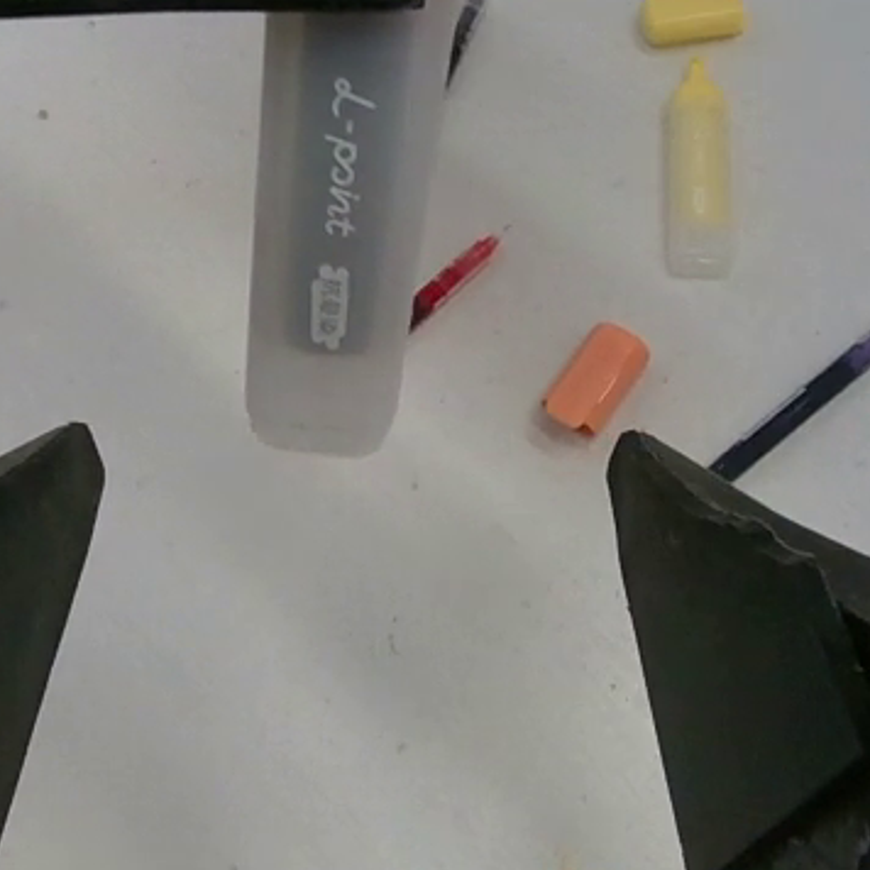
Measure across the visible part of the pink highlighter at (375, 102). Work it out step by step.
Actual size ≈ 2.2 cm
Edges: (265, 86), (442, 112)
Size in pixels = √((442 − 265)² + (112 − 86)²) = 179 px
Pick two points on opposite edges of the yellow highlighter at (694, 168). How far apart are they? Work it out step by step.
Actual size ≈ 2.4 cm
Edges: (665, 168), (729, 168)
Size in pixels = 729 − 665 = 64 px
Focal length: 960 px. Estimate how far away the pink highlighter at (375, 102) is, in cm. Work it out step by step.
Distance = focal length × actual size ÷ size in pixels = 960 × 2.2 ÷ 179 = 11.8 cm
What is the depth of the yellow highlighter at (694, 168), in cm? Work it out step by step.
Distance = focal length × actual size ÷ size in pixels = 960 × 2.4 ÷ 64 = 36.0 cm
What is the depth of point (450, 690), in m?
0.319
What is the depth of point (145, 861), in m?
0.312
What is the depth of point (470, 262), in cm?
38.1
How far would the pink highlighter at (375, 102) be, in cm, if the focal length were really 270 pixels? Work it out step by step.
Distance = focal length × actual size ÷ size in pixels = 270 × 2.2 ÷ 179 = 3.3 cm
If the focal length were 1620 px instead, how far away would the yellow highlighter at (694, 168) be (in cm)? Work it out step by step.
Distance = focal length × actual size ÷ size in pixels = 1620 × 2.4 ÷ 64 = 60.8 cm
